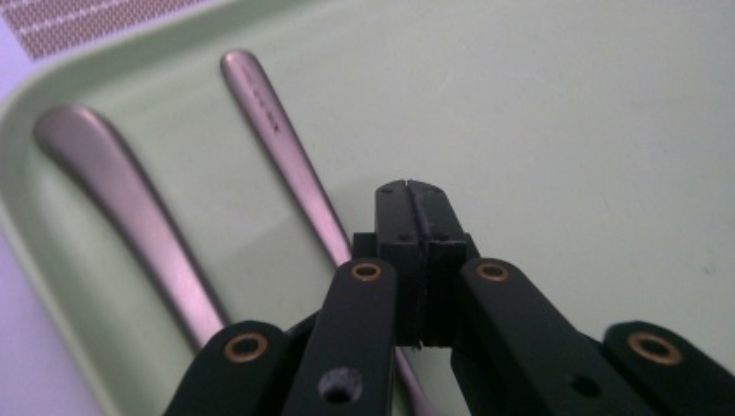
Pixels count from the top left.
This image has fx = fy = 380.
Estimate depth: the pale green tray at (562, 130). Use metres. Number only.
0.147
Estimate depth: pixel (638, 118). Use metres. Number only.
0.157
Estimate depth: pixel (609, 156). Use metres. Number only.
0.146
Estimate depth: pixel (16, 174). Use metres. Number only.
0.100
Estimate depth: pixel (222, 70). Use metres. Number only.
0.131
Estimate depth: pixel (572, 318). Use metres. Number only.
0.119
